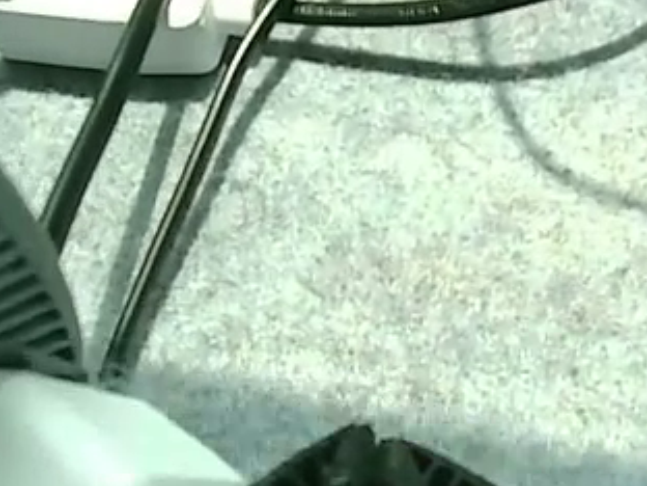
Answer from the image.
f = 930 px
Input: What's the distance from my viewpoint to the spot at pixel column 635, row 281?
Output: 16.9 cm
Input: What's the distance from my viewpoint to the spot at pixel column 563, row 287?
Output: 17.0 cm
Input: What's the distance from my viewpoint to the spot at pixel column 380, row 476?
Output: 11.6 cm
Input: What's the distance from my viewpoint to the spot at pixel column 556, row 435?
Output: 15.8 cm
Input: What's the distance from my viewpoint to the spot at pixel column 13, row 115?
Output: 21.4 cm
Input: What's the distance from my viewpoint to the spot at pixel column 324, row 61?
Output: 20.4 cm
